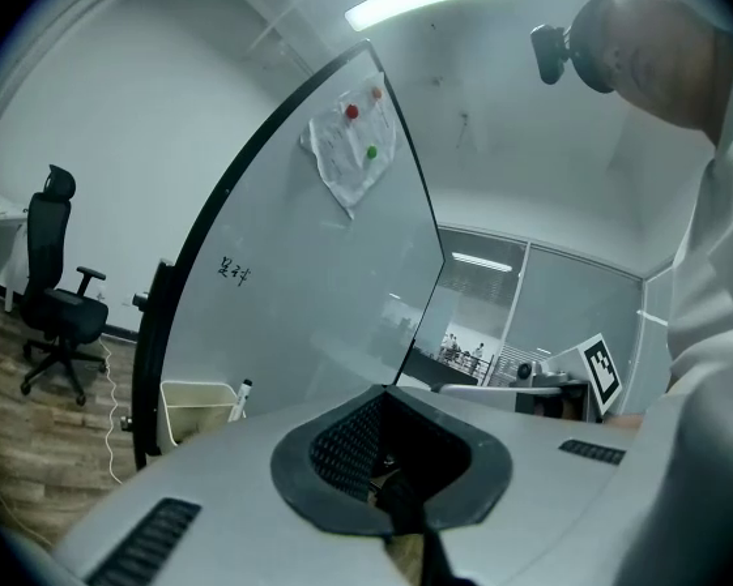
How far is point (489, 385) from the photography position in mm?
1427

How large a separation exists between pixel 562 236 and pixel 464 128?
1741 millimetres

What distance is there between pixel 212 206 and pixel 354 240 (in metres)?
0.310

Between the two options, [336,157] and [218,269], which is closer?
[218,269]

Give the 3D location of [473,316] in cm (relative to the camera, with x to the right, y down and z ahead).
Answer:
(99.6, 22.3, 167.2)

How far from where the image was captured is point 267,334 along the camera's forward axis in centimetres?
34.6

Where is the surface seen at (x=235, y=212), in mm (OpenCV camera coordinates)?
(-184, -112, 239)

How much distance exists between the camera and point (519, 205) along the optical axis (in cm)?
163.4

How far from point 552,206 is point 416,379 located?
2.270m

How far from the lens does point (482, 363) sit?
151.1cm

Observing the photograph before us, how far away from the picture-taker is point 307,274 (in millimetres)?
386

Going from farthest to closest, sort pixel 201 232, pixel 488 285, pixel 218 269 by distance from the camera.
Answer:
pixel 488 285 > pixel 218 269 > pixel 201 232

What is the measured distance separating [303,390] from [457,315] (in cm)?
164.2

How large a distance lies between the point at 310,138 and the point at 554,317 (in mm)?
2049

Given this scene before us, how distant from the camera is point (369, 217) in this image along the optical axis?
479mm

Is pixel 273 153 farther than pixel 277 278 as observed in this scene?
No

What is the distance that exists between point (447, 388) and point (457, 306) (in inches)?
72.13

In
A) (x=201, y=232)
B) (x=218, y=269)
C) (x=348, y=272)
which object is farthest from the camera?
(x=348, y=272)

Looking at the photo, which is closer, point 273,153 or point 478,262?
point 273,153

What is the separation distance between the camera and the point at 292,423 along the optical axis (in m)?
0.066

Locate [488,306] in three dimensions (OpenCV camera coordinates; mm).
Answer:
(1121, 124, 1623)

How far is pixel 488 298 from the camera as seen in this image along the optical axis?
1641 mm

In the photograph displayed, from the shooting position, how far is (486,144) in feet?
6.227
